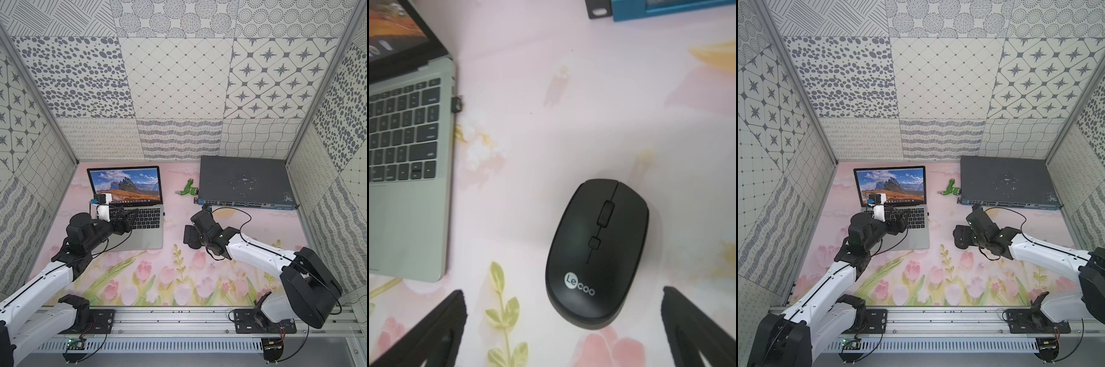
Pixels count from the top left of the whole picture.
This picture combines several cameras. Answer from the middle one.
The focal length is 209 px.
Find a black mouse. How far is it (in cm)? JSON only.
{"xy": [596, 254], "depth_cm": 13.3}
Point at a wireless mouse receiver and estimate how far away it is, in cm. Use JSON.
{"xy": [457, 104], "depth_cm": 21.3}
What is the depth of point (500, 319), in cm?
18.1
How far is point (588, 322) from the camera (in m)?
0.129
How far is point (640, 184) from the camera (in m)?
0.157
